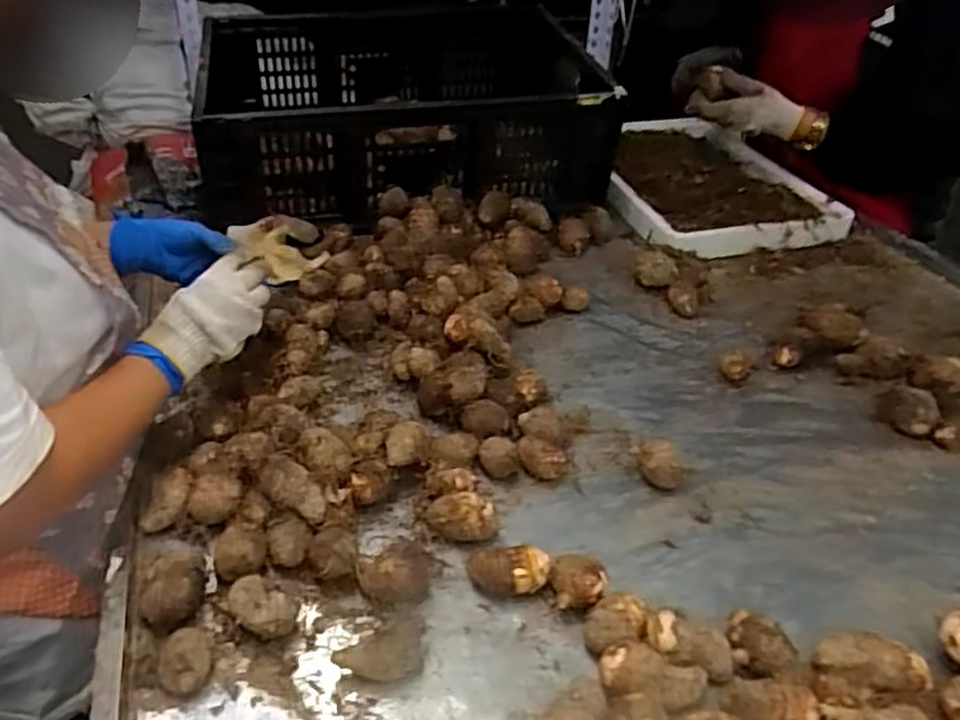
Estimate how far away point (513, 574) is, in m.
0.572
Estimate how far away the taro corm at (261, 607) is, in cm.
55.8
